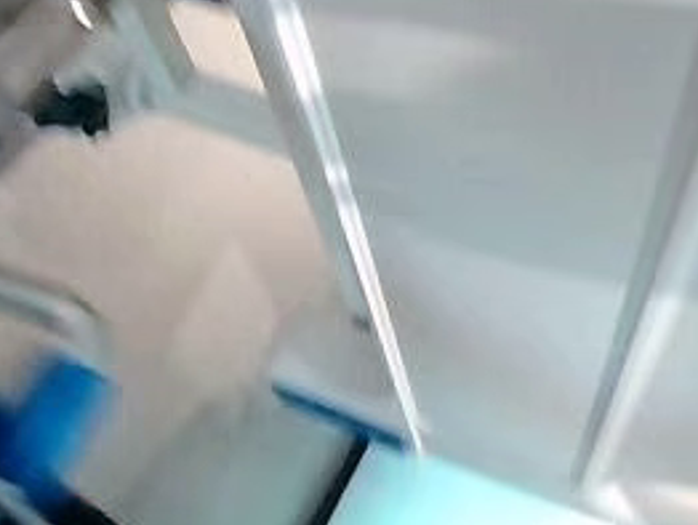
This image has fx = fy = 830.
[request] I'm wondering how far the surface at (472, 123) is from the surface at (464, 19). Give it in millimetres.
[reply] 39 millimetres
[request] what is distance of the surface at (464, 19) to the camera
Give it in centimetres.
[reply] 20.0 centimetres
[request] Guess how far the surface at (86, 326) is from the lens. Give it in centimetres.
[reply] 26.1 centimetres
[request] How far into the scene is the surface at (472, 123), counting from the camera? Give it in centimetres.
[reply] 23.2 centimetres
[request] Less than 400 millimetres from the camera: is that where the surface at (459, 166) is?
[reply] yes
